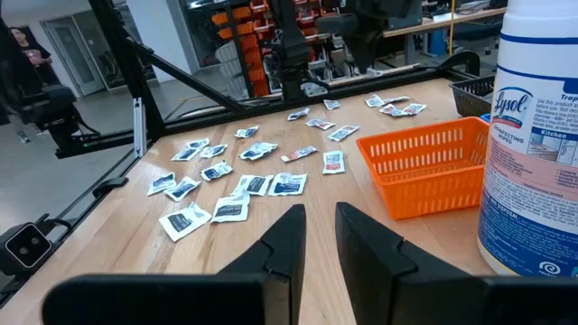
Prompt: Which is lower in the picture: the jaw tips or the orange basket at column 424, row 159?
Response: the jaw tips

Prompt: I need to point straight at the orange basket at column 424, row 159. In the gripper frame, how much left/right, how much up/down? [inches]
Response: right 6.5 in and down 2.8 in

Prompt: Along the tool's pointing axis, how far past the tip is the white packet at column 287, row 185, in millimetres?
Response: 282 mm

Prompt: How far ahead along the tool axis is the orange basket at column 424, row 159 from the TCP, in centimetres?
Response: 25.8 cm

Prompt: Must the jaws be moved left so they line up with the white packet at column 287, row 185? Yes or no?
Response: yes

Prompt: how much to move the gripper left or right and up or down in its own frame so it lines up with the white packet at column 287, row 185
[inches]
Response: left 0.5 in and down 4.7 in

